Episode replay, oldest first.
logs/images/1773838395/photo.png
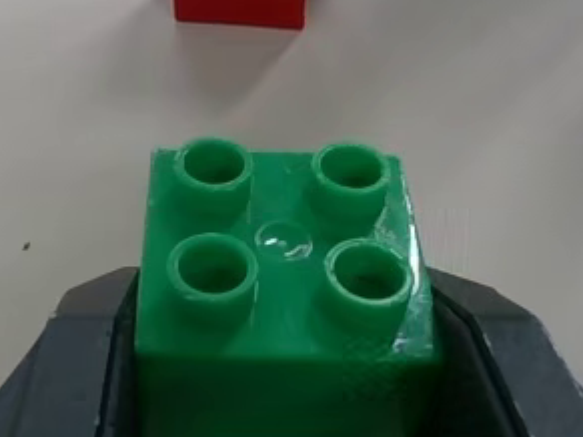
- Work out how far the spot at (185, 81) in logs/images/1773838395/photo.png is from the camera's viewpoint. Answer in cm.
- 17.7 centimetres
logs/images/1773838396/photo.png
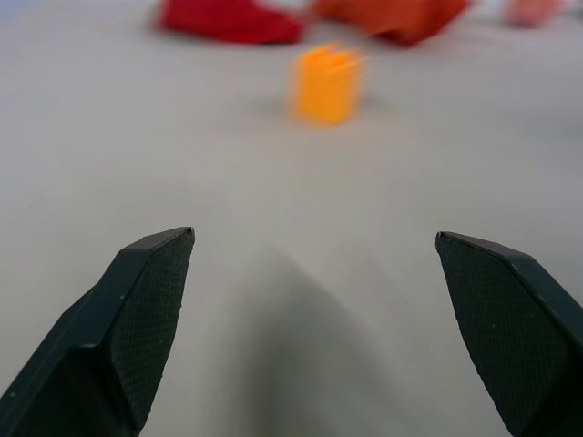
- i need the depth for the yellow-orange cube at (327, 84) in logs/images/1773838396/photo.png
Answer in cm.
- 21.9 centimetres
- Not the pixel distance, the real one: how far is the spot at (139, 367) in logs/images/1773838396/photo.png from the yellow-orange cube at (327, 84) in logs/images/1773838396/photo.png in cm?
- 19.5 centimetres
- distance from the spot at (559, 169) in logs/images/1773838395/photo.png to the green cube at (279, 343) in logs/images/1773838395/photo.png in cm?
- 9.5 centimetres
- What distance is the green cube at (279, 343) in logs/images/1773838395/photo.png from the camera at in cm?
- 7.8 centimetres
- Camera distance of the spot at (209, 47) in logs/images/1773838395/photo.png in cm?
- 18.6 centimetres
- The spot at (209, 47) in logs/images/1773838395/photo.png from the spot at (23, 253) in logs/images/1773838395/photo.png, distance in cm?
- 7.5 centimetres
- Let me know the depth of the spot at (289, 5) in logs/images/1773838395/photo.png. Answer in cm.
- 18.7 centimetres
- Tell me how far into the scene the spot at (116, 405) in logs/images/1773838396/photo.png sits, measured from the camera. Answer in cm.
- 6.2 centimetres
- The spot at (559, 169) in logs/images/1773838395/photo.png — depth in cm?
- 15.4 centimetres
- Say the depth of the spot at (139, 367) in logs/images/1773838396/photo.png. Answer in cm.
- 6.6 centimetres
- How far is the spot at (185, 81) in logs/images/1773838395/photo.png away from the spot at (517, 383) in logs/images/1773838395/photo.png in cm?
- 12.3 centimetres
